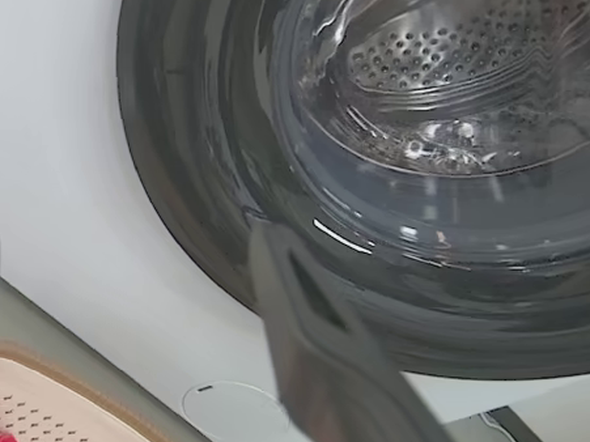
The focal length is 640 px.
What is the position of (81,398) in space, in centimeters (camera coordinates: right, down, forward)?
(-14.9, 12.6, 43.3)

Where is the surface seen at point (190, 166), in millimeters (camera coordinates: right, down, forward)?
(-72, -38, 435)

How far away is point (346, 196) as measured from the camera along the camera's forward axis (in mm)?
486

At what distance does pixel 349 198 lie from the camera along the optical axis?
1.600 ft

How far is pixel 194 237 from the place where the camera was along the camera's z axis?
1.523 ft

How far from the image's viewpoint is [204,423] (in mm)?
640

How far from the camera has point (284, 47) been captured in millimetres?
406

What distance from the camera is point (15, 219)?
18.96 inches

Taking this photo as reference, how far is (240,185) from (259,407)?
0.265 meters

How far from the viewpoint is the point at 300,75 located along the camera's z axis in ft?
1.404

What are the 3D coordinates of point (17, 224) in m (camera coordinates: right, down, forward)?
(-0.224, 0.003, 0.485)

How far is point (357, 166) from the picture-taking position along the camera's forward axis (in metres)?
0.482

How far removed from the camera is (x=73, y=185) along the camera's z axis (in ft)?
1.517
